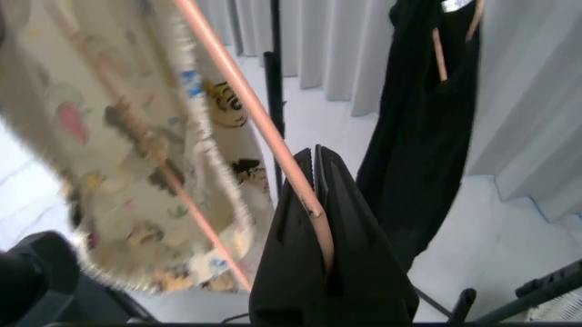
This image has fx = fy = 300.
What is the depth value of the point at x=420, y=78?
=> Approximately 42.4 cm.
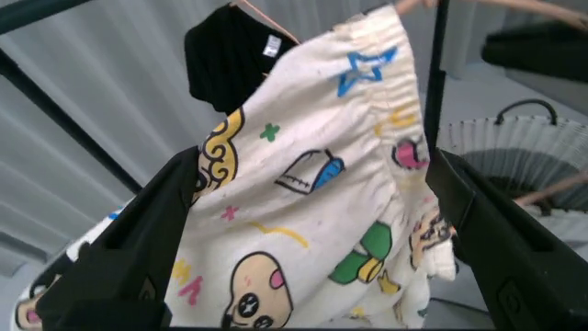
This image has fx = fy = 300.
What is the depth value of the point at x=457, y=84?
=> Approximately 165.7 cm.
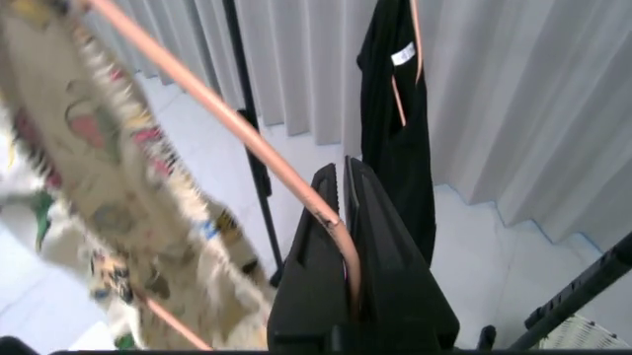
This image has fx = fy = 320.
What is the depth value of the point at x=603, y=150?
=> Approximately 102.1 cm.
